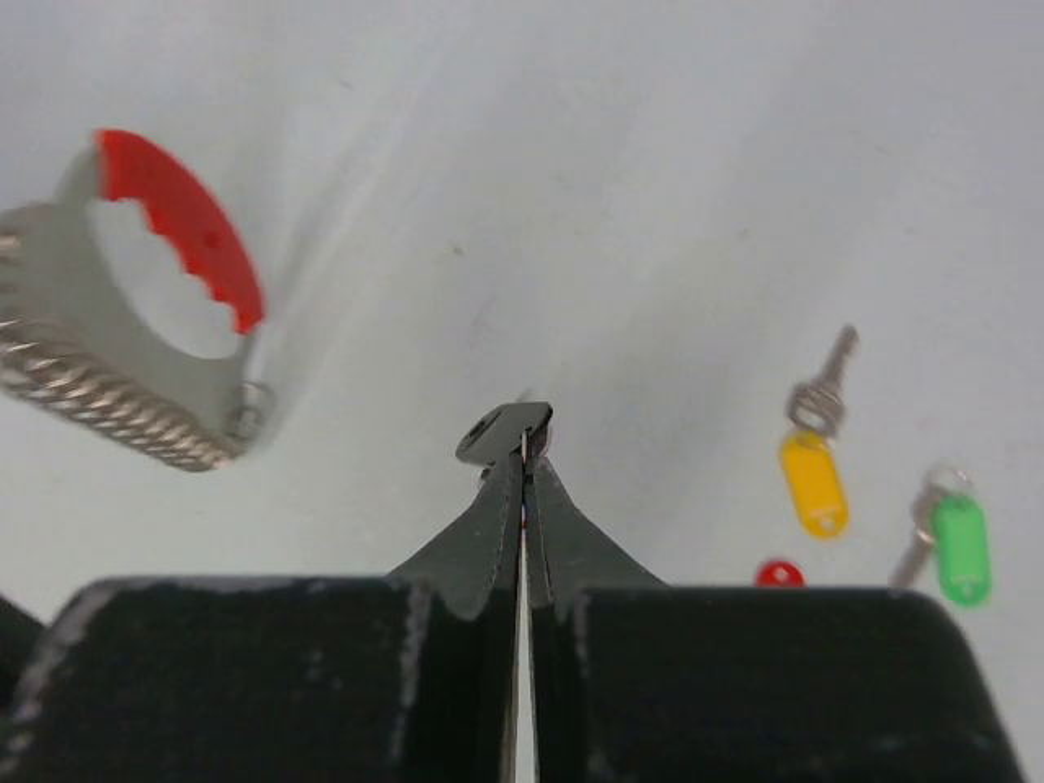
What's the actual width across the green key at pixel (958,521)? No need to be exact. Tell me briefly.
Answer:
About 0.02 m across.
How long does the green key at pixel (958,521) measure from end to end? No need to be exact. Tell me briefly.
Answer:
I'd guess 0.05 m.
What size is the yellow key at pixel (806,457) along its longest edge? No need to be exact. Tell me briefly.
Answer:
About 0.05 m.
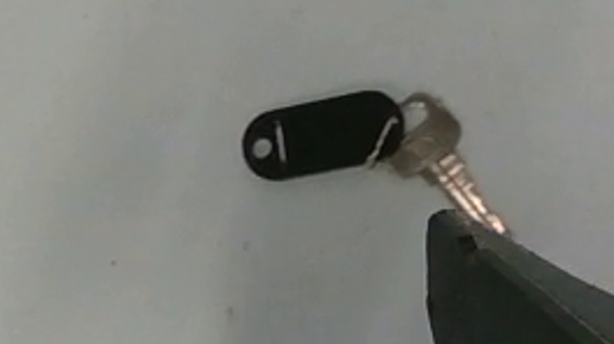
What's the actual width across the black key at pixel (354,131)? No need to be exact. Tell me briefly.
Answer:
About 0.02 m across.
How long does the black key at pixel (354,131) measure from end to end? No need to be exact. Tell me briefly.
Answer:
I'd guess 0.05 m.
